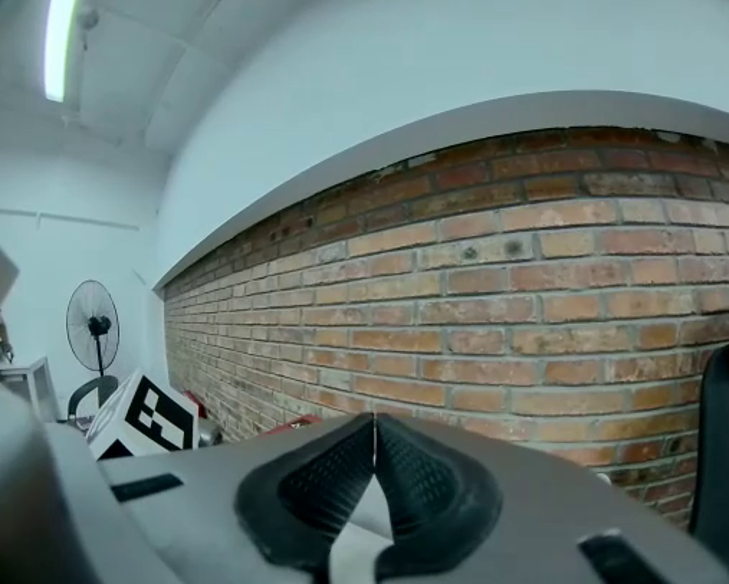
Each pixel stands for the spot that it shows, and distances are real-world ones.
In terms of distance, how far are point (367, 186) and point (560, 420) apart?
0.663 meters

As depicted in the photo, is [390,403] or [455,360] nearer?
[455,360]

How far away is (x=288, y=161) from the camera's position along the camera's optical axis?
48.5 cm

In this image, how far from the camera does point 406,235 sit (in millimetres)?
463

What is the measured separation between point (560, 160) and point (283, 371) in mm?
898

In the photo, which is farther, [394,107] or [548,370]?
[394,107]

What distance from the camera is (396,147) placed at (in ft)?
1.270

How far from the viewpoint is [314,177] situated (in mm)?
485

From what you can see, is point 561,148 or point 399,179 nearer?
point 561,148

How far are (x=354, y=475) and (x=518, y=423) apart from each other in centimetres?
40.3

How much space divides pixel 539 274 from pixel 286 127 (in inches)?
27.53

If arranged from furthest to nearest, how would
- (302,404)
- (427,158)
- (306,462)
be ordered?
(302,404) > (427,158) > (306,462)

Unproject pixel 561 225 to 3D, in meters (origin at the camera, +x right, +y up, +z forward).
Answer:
(0.349, 0.124, 0.293)

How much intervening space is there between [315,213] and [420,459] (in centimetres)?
64.8

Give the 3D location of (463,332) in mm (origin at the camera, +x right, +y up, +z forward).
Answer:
(189, -78, 385)

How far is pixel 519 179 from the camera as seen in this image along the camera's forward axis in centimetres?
33.4

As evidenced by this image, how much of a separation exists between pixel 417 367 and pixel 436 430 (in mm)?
370

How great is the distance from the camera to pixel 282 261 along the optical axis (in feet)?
2.270

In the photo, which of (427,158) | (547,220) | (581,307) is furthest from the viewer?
(427,158)

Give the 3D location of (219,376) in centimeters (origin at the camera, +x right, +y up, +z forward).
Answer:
(-73.7, -41.6, 95.1)

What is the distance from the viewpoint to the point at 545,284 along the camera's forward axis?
0.308 meters

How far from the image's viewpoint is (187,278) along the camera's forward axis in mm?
1326

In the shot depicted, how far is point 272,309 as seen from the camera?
2.320 ft
